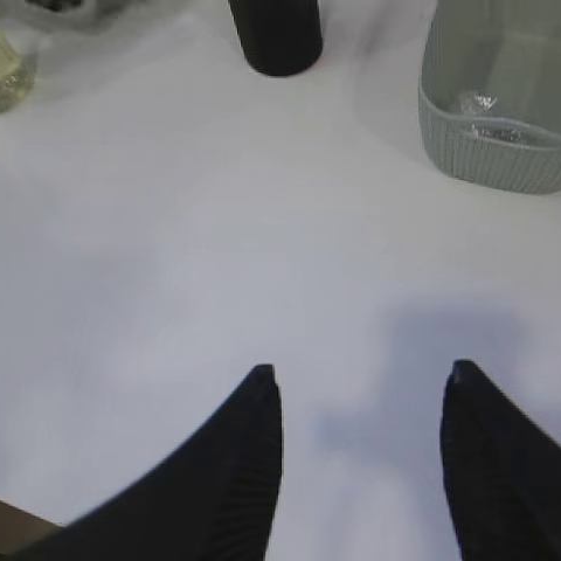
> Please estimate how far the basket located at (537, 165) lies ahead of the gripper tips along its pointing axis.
Around 0.331 metres.
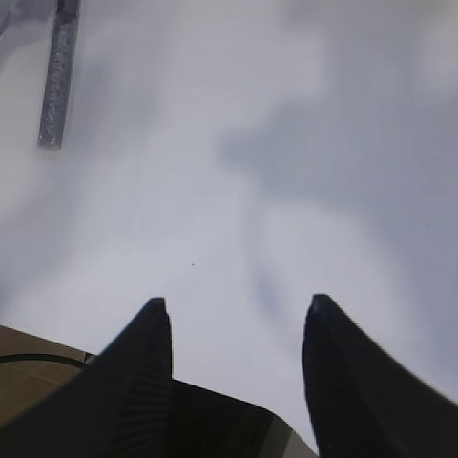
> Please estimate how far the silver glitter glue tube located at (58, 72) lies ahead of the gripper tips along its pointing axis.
Around 0.267 metres.
